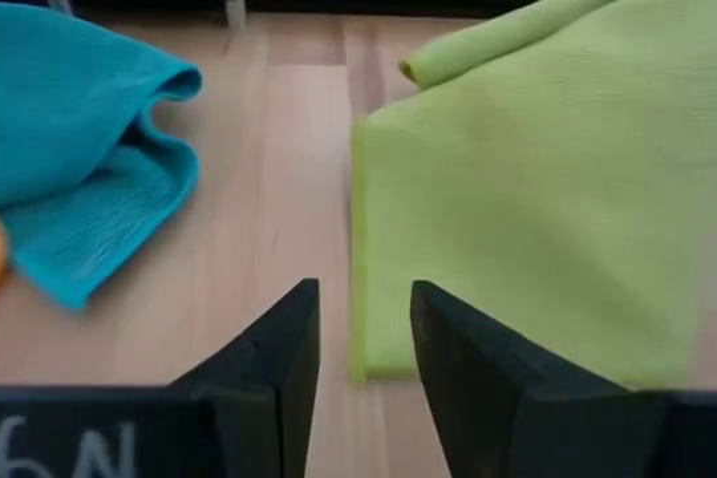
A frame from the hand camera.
L/R of the flat lime green microfiber towel at [538, 186] w.r.t. gripper	right
axial distance tip to the flat lime green microfiber towel at [538, 186]	7 centimetres
